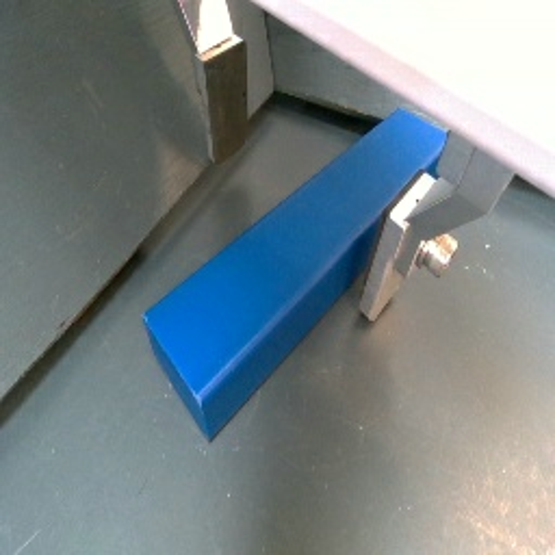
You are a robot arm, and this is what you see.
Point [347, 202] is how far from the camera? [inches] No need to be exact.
5 in
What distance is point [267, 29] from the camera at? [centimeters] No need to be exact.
21 cm
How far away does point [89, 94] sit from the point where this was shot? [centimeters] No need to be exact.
13 cm
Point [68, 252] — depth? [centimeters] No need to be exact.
12 cm
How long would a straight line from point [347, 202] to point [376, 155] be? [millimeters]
31 mm
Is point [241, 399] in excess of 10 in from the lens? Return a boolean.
false
